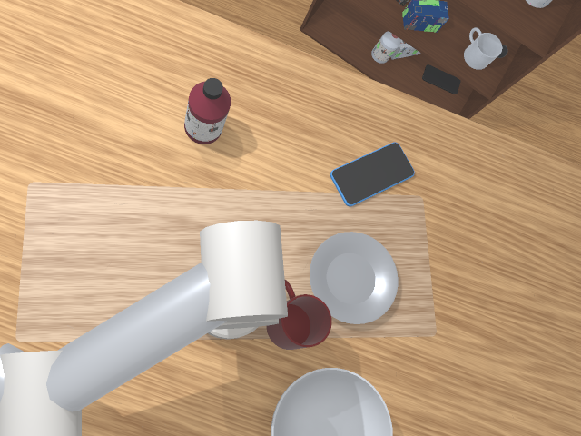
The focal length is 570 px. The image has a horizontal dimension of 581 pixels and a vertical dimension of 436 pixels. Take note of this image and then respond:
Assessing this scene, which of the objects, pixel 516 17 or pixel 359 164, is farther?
pixel 516 17

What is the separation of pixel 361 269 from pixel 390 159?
0.716ft

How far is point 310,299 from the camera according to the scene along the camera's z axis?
2.918 ft

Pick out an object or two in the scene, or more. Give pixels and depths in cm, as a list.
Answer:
- mug [301, 322]: 96.5 cm
- bottle [207, 111]: 89.9 cm
- phone [371, 173]: 106.4 cm
- plate [354, 277]: 100.8 cm

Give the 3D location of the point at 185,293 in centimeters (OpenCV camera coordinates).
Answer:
(-12.3, 8.9, 66.7)

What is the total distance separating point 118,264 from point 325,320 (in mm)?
344

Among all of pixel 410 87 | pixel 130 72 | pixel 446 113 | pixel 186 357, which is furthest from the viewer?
pixel 410 87

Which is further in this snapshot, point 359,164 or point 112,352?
point 359,164

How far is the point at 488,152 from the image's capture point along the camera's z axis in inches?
45.23

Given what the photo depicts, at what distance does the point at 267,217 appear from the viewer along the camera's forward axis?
3.284 ft

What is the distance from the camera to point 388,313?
1.01 metres

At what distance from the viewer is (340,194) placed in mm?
1042

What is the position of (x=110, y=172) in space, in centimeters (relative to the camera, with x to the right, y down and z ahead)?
(-30.5, -7.8, 95.3)

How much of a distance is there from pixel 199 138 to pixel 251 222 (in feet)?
1.19

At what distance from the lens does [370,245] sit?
101.9 cm

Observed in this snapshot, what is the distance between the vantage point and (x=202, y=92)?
0.89 meters

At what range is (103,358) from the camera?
663mm

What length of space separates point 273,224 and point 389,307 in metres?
0.39
